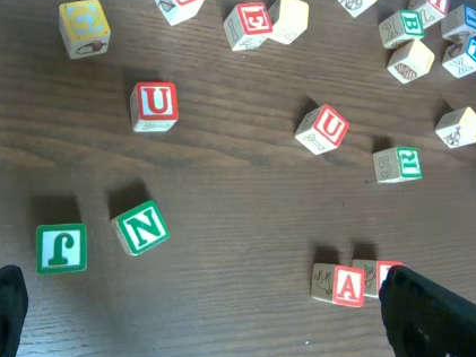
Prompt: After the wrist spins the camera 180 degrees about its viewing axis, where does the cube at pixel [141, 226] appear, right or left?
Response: right

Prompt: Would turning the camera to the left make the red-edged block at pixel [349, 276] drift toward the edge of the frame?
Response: yes

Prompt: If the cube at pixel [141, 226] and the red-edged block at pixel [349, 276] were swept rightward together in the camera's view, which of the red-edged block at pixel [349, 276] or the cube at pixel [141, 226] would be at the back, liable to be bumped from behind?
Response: the cube

